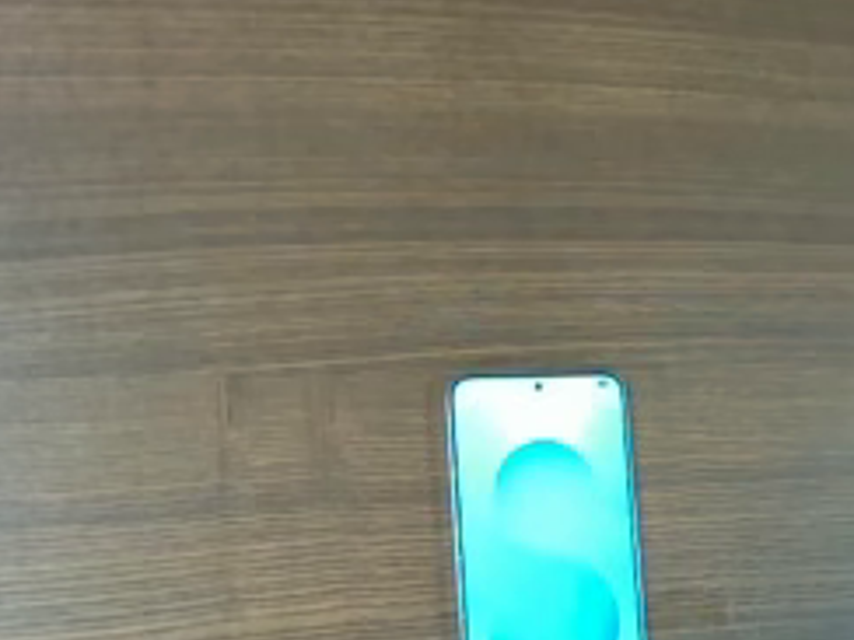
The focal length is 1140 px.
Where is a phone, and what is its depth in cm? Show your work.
Location: (540, 428)
Endpoints: (456, 573), (637, 560)
Span in the image = √((637 − 456)² + (573 − 560)²) = 181 px
True span ≈ 7.0 cm
Depth = focal length × true span ÷ span in the image = 1140 × 7.0 ÷ 181 = 44.1 cm
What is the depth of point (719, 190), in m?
0.480
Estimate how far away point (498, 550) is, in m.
0.427
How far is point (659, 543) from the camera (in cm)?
45.3
